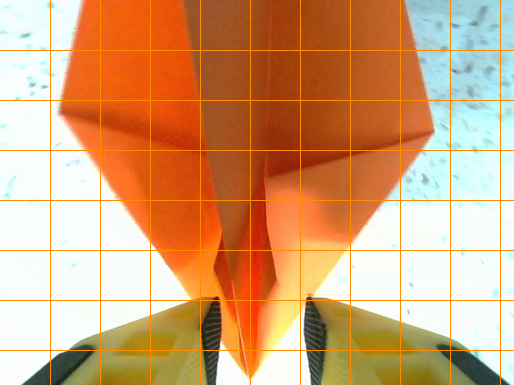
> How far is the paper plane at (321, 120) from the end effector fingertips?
The distance from the fingertips to the paper plane at (321, 120) is 5.9cm.
